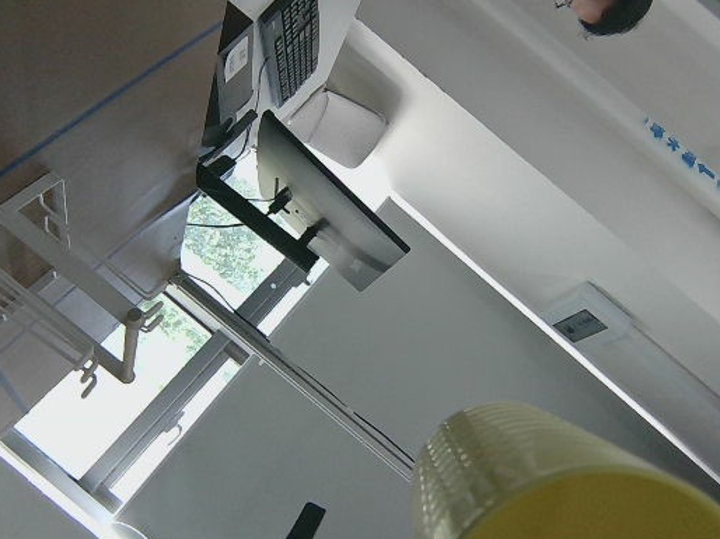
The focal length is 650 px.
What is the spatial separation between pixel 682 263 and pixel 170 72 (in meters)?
2.12

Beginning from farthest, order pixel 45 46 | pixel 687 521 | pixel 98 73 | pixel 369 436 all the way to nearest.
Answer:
pixel 369 436 > pixel 98 73 > pixel 45 46 > pixel 687 521

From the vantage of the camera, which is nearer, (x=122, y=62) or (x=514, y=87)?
(x=122, y=62)

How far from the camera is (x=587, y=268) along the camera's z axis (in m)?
2.51

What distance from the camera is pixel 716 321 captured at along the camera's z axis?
7.567ft

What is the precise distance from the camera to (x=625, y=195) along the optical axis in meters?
2.34

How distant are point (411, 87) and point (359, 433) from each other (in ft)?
4.69

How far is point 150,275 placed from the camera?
1.27 metres

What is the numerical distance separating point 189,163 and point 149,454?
187.7 centimetres

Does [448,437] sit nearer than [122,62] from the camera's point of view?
Yes

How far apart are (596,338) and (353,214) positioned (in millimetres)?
1938

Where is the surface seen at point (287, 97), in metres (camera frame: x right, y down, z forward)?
(-0.167, -0.401, 1.505)

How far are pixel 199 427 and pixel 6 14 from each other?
7.094 ft

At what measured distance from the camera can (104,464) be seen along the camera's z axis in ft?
8.17

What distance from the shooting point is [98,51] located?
1.915 ft

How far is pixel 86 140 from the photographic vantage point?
0.68 meters

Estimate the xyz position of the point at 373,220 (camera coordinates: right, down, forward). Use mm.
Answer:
(21, -76, 1011)

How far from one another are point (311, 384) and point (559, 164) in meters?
1.38

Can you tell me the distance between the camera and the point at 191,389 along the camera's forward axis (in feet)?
8.70

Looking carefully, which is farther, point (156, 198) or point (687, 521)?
point (156, 198)

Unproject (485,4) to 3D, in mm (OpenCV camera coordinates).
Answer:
(452, -956, 2310)

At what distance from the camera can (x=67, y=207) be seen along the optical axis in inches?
30.06

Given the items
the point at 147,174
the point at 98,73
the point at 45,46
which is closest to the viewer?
the point at 45,46
